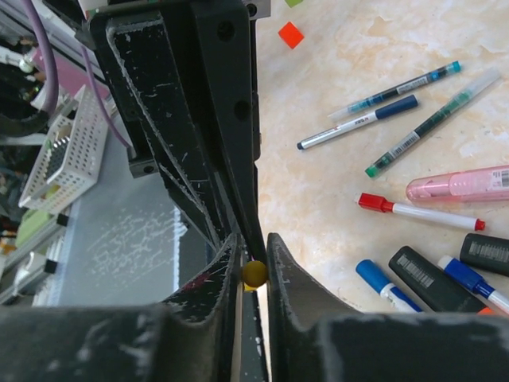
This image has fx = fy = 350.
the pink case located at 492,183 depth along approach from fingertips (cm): 9
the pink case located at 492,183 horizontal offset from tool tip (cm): right: 17
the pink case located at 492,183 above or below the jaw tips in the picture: above
